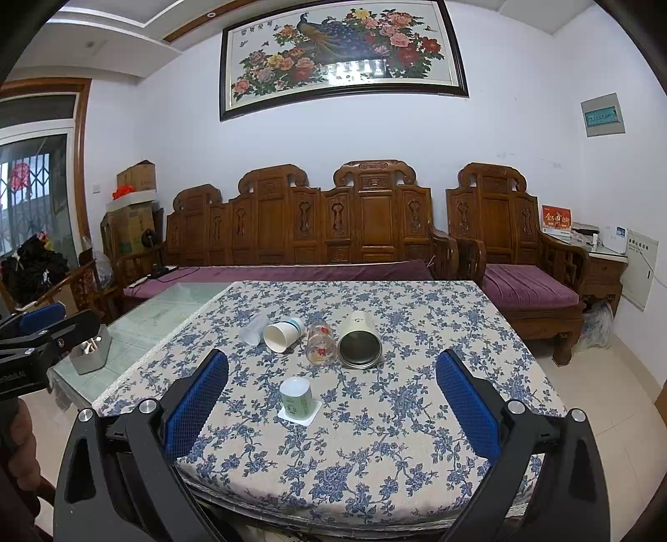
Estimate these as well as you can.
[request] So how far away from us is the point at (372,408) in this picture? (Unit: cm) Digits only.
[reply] 40.3
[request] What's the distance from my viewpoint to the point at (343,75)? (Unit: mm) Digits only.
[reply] 1341
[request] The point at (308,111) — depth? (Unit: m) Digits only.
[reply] 1.489
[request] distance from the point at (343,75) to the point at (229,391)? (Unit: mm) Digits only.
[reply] 1877
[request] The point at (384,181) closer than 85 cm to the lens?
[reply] No
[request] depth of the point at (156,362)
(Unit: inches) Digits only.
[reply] 20.8
